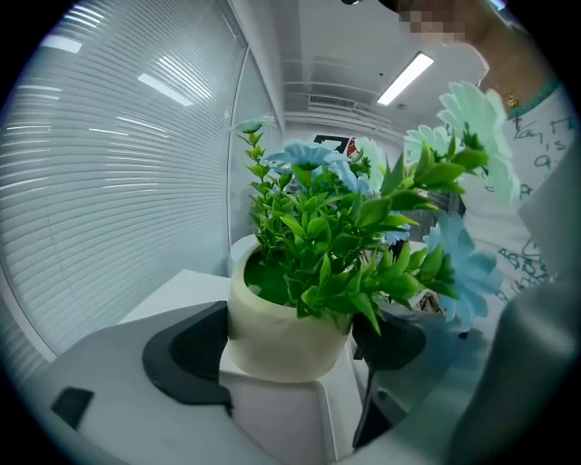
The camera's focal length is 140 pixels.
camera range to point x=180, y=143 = 44.7 centimeters
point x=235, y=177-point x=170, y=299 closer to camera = point x=170, y=299
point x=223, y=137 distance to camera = 74.5 centimeters
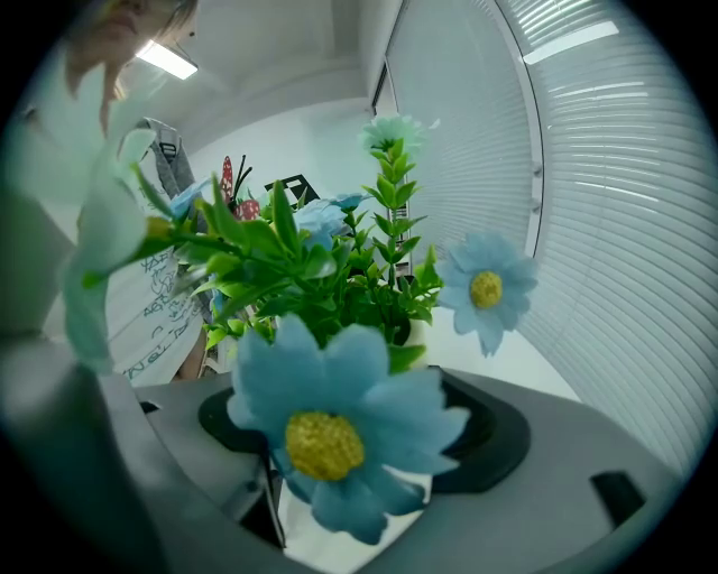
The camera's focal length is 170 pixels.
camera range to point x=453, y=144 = 57.0 centimeters
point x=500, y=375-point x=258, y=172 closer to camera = point x=500, y=375
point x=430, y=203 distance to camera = 95.2 centimeters
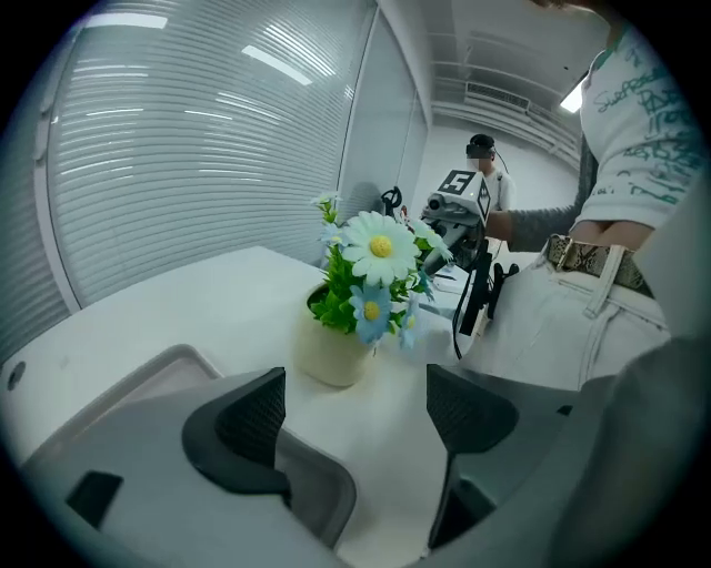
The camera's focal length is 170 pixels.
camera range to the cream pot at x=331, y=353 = 14.2 centimeters
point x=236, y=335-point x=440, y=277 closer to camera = point x=236, y=335
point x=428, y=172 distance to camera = 237.2 centimeters
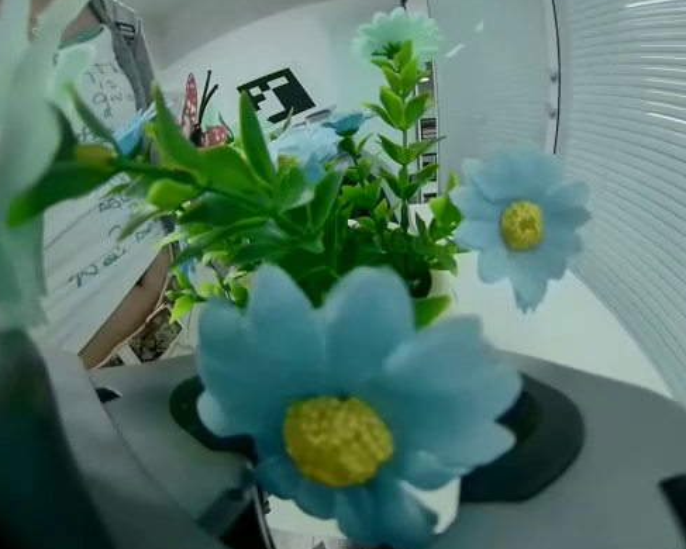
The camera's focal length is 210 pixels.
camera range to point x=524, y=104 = 38.5 centimeters
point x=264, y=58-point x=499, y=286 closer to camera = point x=499, y=286
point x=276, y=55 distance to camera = 160.0 centimeters
